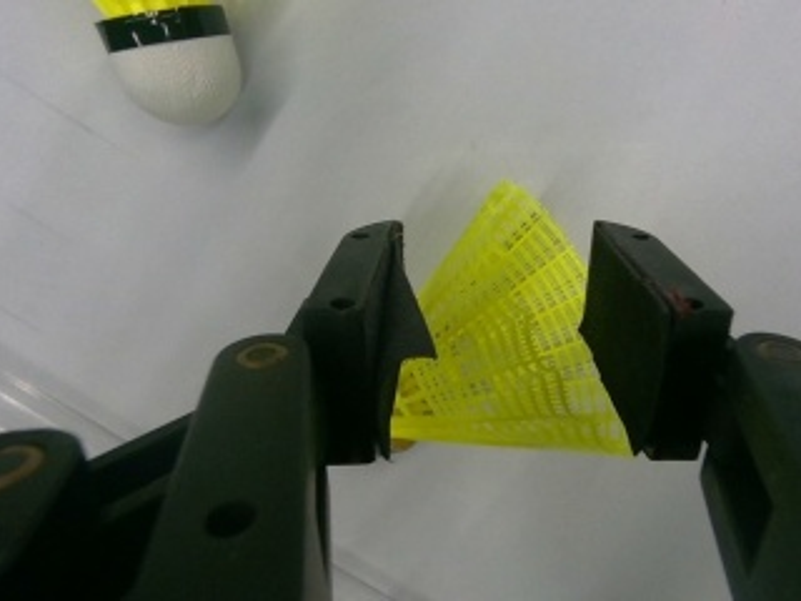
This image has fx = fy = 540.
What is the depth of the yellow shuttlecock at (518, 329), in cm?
14.6
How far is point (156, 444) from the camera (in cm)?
6.9
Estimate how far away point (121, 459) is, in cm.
6.6
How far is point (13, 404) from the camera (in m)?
0.160
